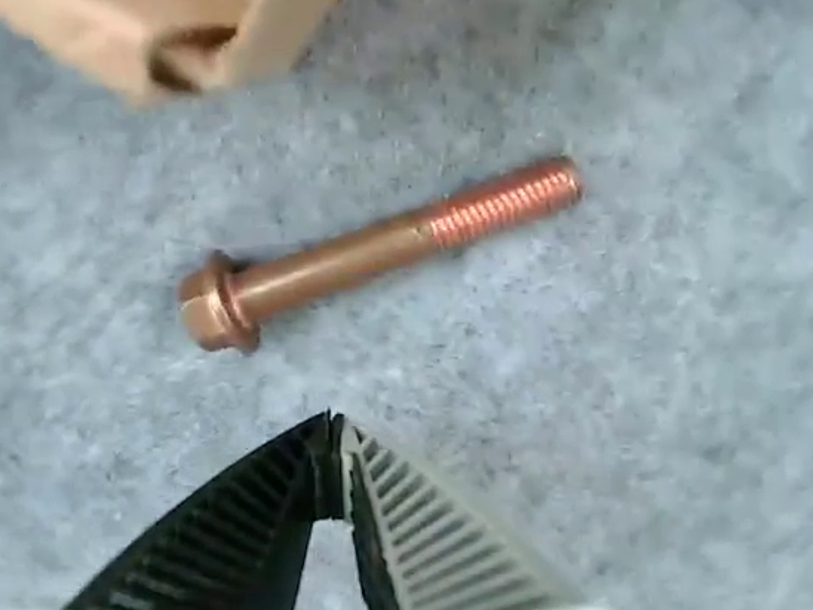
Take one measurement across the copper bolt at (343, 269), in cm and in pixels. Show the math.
Actual span ≈ 7.5 cm
Opposite edges: (183, 316), (574, 203)
Apparent span = sqrt((574 - 183)^2 + (316 - 203)^2) = 407 px
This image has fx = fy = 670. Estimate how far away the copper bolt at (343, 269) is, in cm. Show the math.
Depth = focal length * actual span / apparent span = 670 * 7.5 / 407 = 12.3 cm
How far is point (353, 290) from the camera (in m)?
0.13
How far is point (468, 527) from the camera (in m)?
0.09
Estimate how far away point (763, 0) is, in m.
0.11
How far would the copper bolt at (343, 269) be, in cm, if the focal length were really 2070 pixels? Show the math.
Depth = focal length * actual span / apparent span = 2070 * 7.5 / 407 = 38.1 cm
